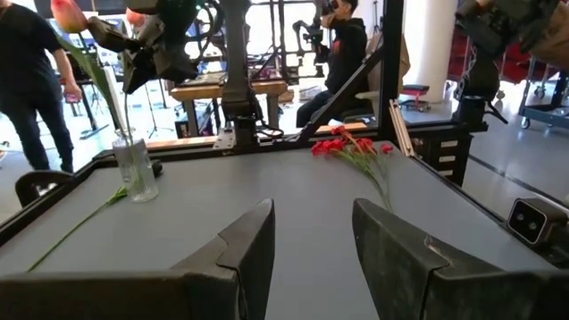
how far away is the point at (x=115, y=254) from the camera in this shot
(A) 60.9 cm
(B) 39.8 cm
=> B
how far away is the point at (x=419, y=87) from the camera in this shot
(A) 1666.0 cm
(B) 761.9 cm
(C) 348.5 cm
(D) 3642.7 cm
=> C
how far away is the point at (x=358, y=228) from the camera in this shot
(A) 4.8 cm
(B) 9.7 cm
=> B
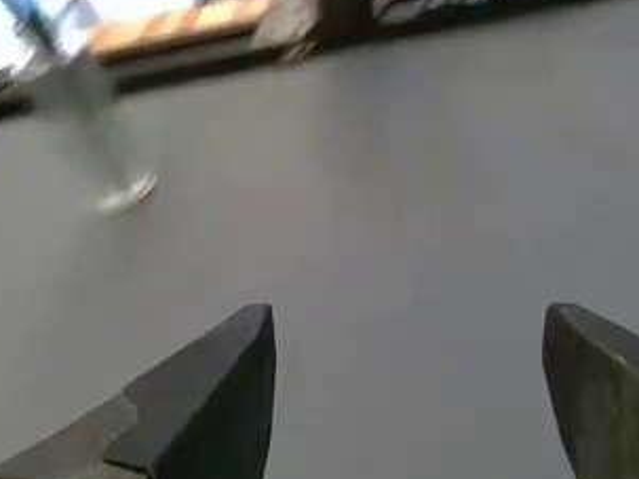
how far away is the point at (x=270, y=24) from the camera in this shot
(A) 62.7 cm
(B) 134.1 cm
=> A
how far away is the point at (x=511, y=112) from the camera in this shot
(A) 12.6 cm
(B) 45.9 cm
(C) 24.1 cm
(D) 6.6 cm
=> B
how far away is the point at (x=192, y=321) from the camera in this shot
(A) 83.0 cm
(B) 38.6 cm
(C) 18.0 cm
(D) 8.3 cm
=> B
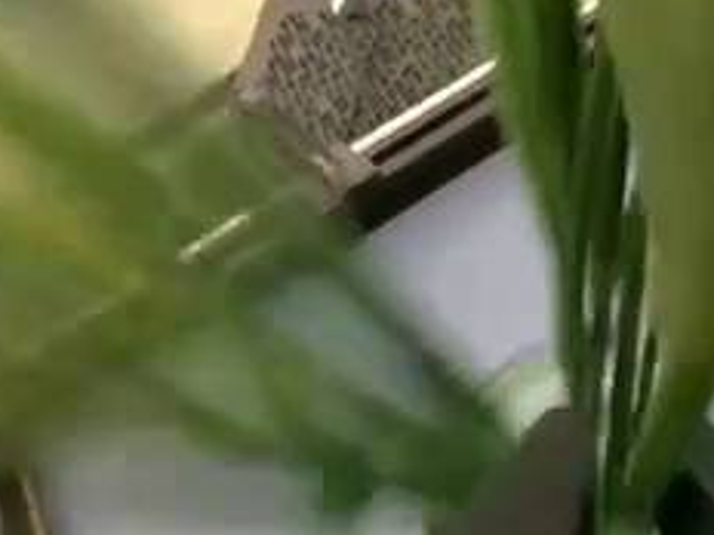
how far away is the point at (x=521, y=330) from the camera in this shot
(A) 30.8 cm
(B) 21.9 cm
=> A
how far away is the point at (x=580, y=524) from the camera in this shot
(A) 15.0 cm
(B) 7.5 cm
=> B
how far away is the point at (x=435, y=53) from the camera in this shot
(A) 151.1 cm
(B) 45.8 cm
(C) 25.2 cm
(D) 83.2 cm
=> D
